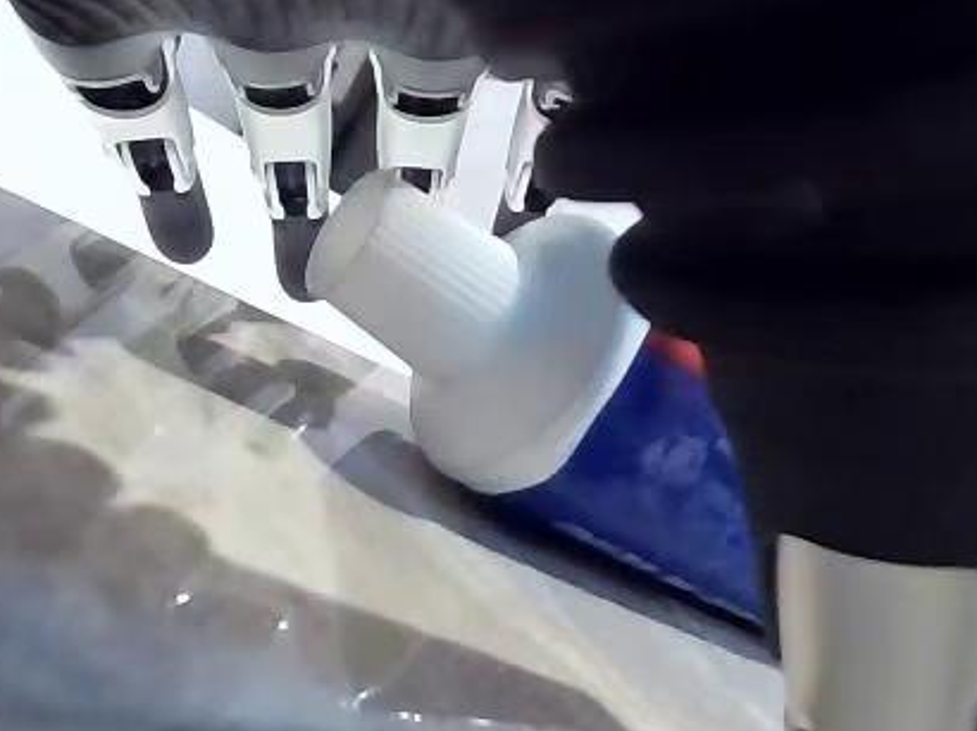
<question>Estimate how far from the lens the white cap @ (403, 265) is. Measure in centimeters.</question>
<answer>10.6</answer>
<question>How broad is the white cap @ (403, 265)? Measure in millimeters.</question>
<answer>32</answer>
